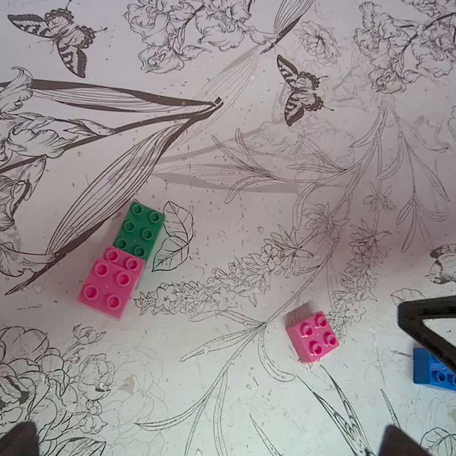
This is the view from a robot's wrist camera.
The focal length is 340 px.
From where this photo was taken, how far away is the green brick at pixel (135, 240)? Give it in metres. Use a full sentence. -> The green brick at pixel (135, 240) has a depth from the camera of 0.287 m.
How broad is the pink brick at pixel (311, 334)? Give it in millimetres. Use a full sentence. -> The real width of the pink brick at pixel (311, 334) is roughly 36 mm.
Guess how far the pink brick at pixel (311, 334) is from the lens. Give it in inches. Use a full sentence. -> The pink brick at pixel (311, 334) is at a depth of 11.5 in.
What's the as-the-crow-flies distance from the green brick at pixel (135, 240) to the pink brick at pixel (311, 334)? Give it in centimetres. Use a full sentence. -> Measured in 3D, the distance from the green brick at pixel (135, 240) to the pink brick at pixel (311, 334) is 16.7 cm.
